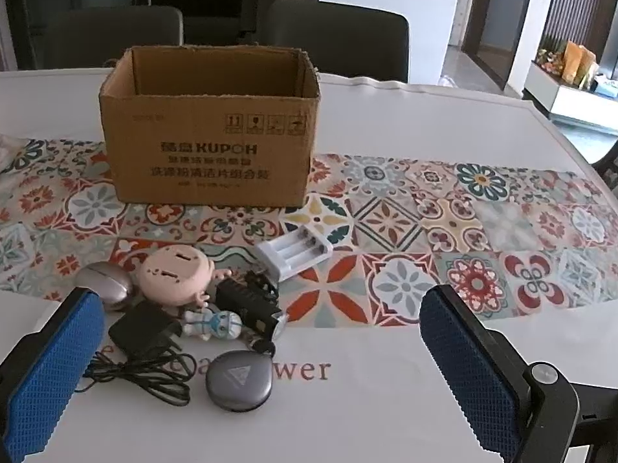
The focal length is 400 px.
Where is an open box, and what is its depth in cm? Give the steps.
Pixel: (210, 127)
Endpoints: (101, 124), (316, 128)
Size in pixels = sqrt((316 - 101)^2 + (128 - 124)^2) = 215 px
Physical size ≈ 22.6 cm
Distance from the camera = focal length * physical size / size in pixels = 400 * 22.6 / 215 = 42.0 cm
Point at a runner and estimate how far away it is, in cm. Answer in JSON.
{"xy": [450, 224], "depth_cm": 46.9}
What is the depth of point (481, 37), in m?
3.291
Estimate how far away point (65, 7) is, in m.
1.604
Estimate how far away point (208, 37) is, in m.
3.047
